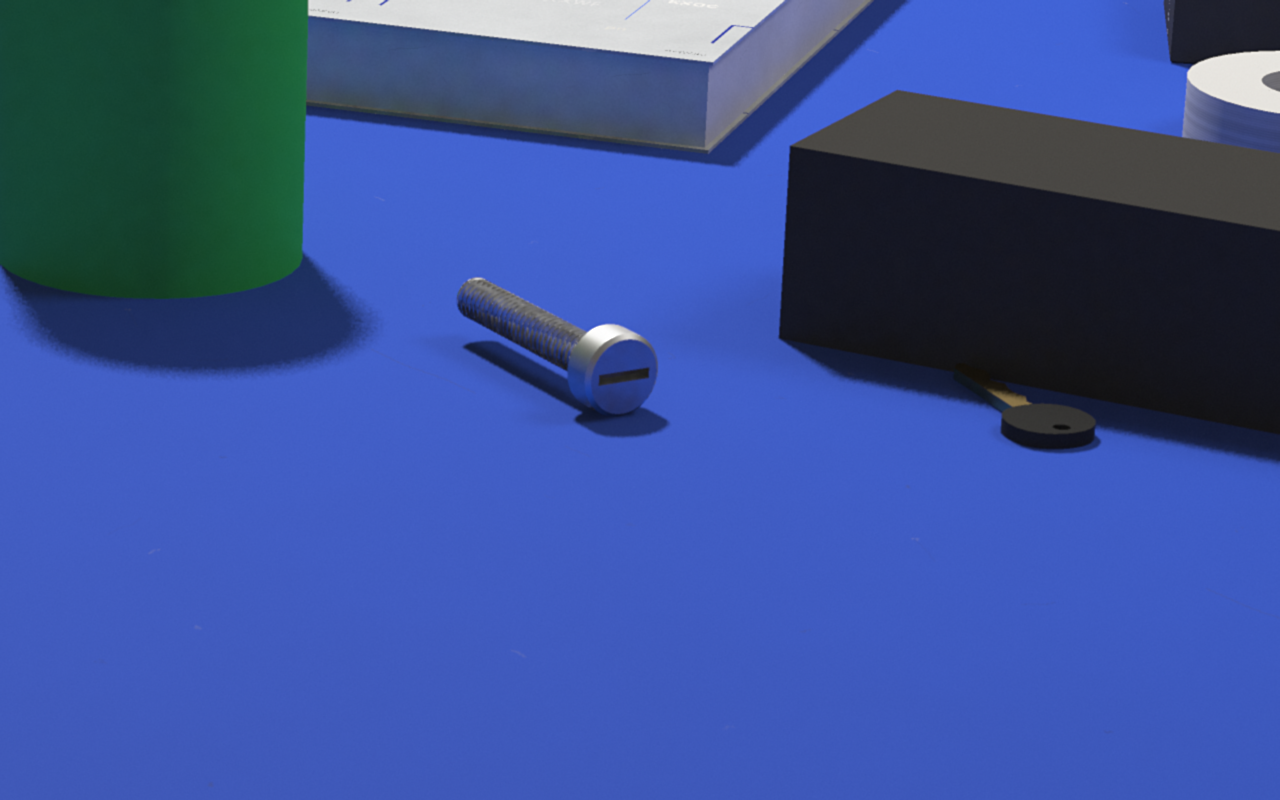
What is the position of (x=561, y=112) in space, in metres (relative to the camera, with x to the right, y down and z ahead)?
(-0.021, -0.076, 1.253)

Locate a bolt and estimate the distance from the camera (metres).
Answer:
(589, 360), 1.027 metres

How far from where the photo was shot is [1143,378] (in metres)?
1.055

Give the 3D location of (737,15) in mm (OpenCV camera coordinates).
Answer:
(26, -104, 1285)

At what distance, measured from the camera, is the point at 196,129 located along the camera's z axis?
109.1 cm

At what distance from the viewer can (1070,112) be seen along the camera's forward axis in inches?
51.22

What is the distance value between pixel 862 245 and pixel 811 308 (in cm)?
2.1

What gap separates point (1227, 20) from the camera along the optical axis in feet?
4.440

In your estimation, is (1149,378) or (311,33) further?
(311,33)

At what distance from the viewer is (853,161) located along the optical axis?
1073 millimetres

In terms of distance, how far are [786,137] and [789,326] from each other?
0.587ft

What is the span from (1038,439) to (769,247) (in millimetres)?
154

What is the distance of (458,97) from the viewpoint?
126.0 centimetres

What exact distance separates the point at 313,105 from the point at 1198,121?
236 mm

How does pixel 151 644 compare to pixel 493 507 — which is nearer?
pixel 151 644

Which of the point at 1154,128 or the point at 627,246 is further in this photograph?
the point at 1154,128

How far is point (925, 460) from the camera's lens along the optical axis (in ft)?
3.336

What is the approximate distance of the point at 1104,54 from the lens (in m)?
1.365
